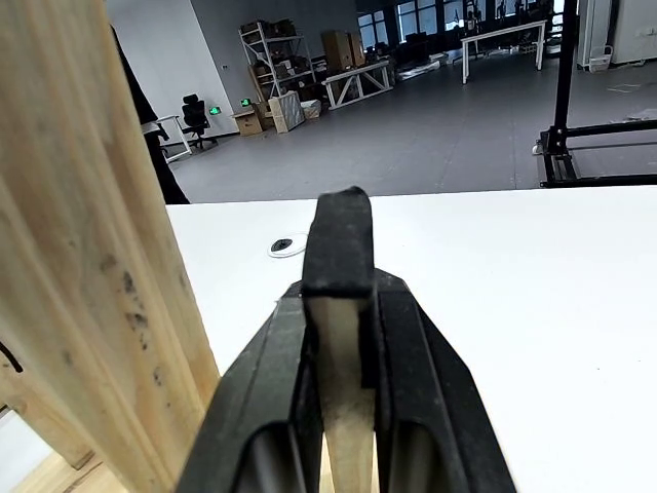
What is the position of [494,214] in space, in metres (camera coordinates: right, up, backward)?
(0.161, 0.049, -0.324)

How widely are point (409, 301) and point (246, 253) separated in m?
0.35

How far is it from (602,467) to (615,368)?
5.9 cm

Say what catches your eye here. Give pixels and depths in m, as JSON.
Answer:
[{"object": "thin crossbar", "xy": [343, 338], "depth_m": 0.064}]

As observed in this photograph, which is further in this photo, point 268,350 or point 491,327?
point 491,327

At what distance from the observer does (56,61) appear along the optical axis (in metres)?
0.05

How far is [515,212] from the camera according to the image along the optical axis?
31.8cm

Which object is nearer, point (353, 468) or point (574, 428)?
point (353, 468)

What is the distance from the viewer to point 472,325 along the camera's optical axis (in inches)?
8.66

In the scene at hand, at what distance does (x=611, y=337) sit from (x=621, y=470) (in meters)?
0.08

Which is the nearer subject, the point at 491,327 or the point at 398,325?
the point at 398,325

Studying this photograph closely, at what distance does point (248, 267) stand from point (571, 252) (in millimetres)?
315

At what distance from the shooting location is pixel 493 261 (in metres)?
0.27

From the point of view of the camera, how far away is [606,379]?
0.555ft

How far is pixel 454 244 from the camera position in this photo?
300 mm

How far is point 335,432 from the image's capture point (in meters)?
0.08

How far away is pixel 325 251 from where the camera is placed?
0.07 m

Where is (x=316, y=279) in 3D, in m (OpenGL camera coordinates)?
(-0.004, -0.004, -0.060)
